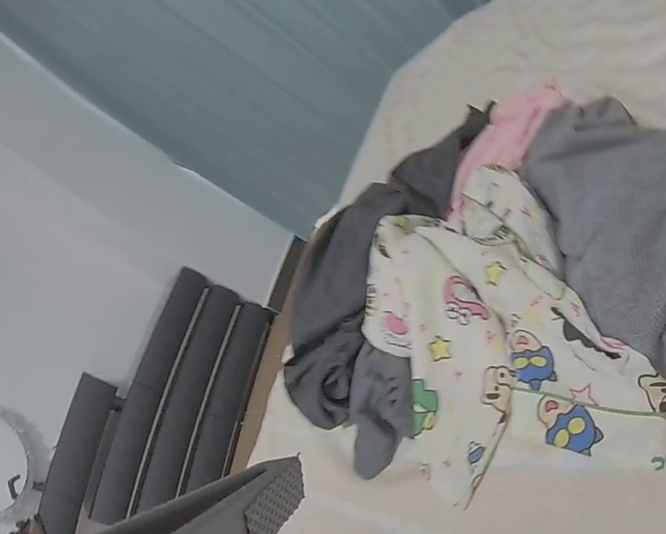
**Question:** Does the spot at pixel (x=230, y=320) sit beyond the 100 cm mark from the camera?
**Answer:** Yes.

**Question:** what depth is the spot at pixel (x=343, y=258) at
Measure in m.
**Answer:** 0.540 m.

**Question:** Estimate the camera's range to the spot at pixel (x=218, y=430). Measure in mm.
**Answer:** 1953 mm.

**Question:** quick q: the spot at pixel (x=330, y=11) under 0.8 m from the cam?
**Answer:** No.

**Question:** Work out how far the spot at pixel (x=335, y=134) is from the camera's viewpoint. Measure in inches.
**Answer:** 75.5 in.

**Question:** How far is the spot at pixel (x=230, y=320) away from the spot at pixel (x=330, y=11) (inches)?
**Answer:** 58.9 in.

